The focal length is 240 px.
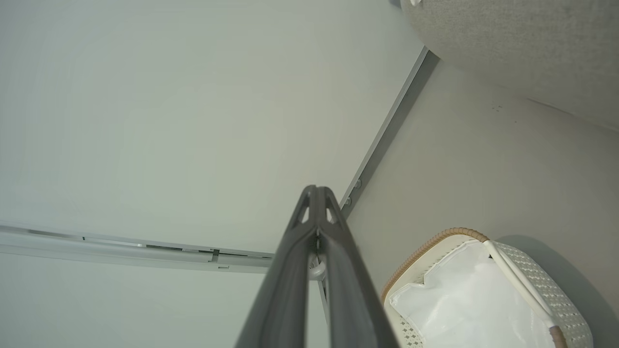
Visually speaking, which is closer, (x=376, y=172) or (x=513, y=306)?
(x=513, y=306)

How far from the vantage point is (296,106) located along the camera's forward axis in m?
0.678

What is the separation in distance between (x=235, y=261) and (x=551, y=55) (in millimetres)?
950

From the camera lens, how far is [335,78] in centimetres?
64.9

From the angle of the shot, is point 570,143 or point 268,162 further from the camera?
point 268,162

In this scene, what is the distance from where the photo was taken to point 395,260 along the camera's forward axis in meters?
0.681

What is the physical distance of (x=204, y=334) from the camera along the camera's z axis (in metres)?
0.652

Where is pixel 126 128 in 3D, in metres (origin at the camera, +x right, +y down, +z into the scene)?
(-0.491, -0.119, 0.629)

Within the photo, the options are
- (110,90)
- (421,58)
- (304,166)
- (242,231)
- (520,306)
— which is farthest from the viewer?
(242,231)

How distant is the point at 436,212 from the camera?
0.588 meters

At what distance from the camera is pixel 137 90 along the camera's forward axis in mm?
585

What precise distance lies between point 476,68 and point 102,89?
0.780m

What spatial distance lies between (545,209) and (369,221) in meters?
0.504

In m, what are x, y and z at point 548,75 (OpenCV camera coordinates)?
(0.213, -0.087, 0.202)

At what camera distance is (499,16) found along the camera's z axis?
7.86 inches

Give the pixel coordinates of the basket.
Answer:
[531,281]

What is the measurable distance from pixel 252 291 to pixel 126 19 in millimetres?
830

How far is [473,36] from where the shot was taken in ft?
0.805
